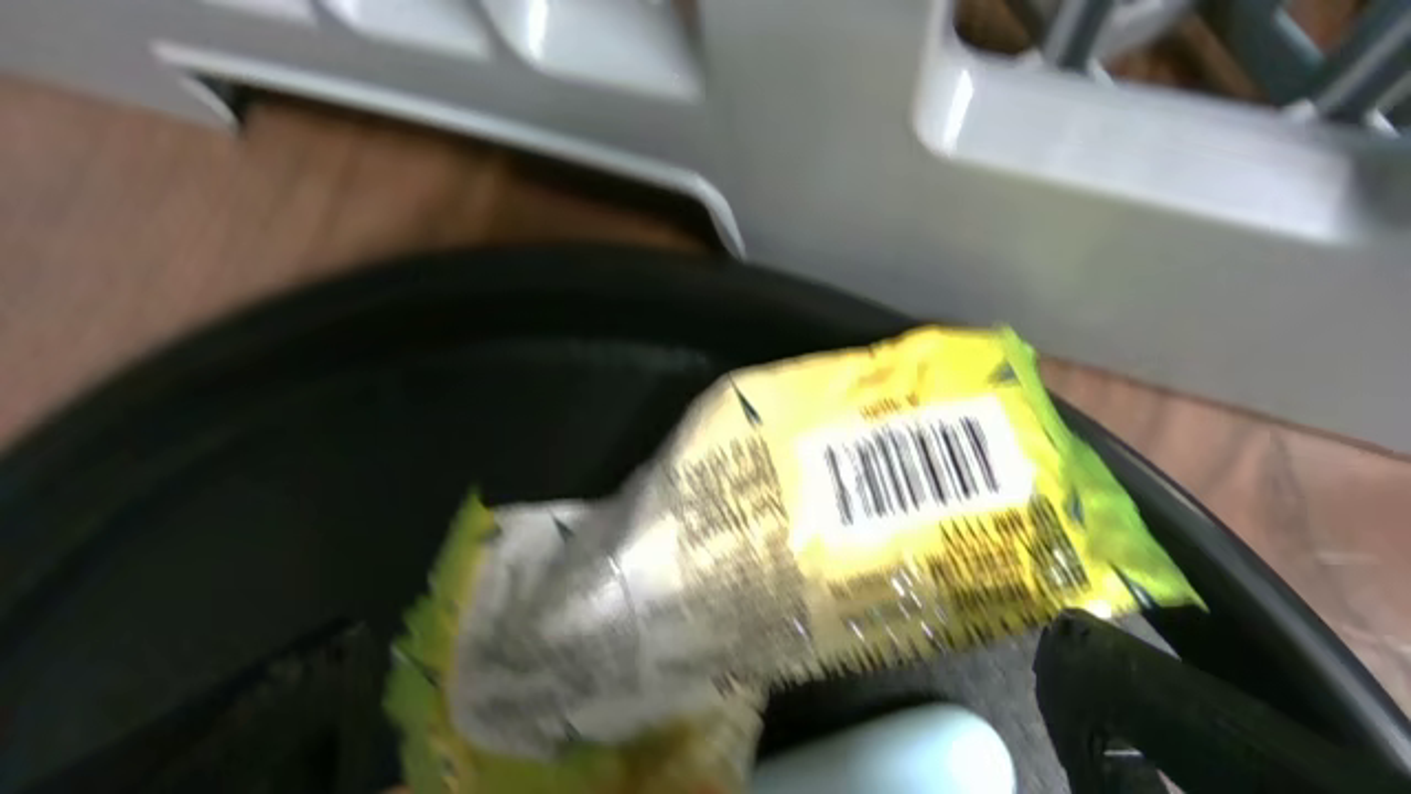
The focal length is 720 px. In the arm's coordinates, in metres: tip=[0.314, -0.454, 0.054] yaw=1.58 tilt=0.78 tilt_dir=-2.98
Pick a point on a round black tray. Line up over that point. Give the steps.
Round black tray: at (232, 495)
Spot straight below the gripper: (718, 649)
Offset right in the image ≈ -0.124 m
Offset up in the image ≈ 0.031 m
Image right, in the arm's axes = (cos(yaw), sin(yaw)) = (cos(1.58), sin(1.58)) = (-0.009, 1.000)
Image up, in the arm's axes = (-sin(yaw), cos(yaw)) = (-1.000, -0.009)
Move = offset right × image right + offset up × image up = -0.124 × (-0.009, 1.000) + 0.031 × (-1.000, -0.009) = (-0.030, -0.124) m
Goal = tip + move = (0.314, -0.454) + (-0.030, -0.124) = (0.284, -0.578) m
Length of the move = √((-0.030)² + (-0.124)²) = 0.128 m
Lined up to begin with (within 0.02 m)? 0.128 ≥ 0.02, so no
